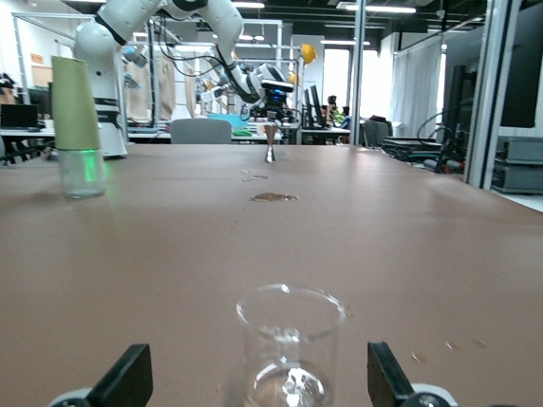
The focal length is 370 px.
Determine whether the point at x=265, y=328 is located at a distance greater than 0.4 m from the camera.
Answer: no
